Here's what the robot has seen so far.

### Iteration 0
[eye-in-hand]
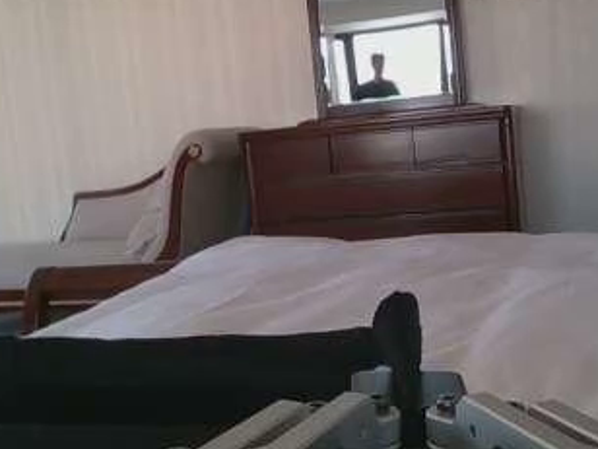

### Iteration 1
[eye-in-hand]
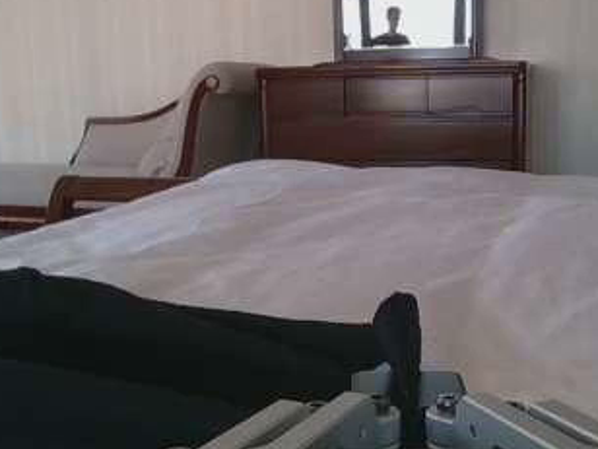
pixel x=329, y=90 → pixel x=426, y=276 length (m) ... 2.58
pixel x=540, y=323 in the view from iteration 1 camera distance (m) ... 0.61
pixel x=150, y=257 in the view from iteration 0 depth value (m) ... 3.26
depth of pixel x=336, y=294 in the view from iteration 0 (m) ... 1.07
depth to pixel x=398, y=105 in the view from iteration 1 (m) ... 3.16
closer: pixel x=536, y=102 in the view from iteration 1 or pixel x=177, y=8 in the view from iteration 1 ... pixel x=536, y=102 in the view from iteration 1
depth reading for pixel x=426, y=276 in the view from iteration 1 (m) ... 0.74
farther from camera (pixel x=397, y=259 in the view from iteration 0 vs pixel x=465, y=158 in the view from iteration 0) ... pixel x=465, y=158 in the view from iteration 0
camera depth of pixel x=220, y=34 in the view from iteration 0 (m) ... 3.81
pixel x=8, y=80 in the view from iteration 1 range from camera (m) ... 4.40
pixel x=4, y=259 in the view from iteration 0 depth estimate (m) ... 3.78
